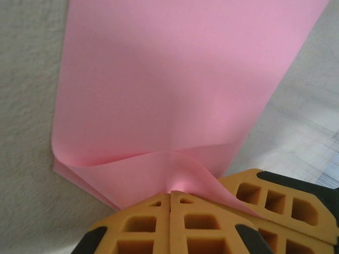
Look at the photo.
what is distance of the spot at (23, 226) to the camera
0.061 m.
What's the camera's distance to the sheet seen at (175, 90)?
0.072 m.
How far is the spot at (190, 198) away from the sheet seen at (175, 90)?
0.043 m.
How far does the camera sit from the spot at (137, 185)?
0.083 m.
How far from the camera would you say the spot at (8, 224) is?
0.058 m.
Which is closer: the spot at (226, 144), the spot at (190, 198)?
The spot at (190, 198).
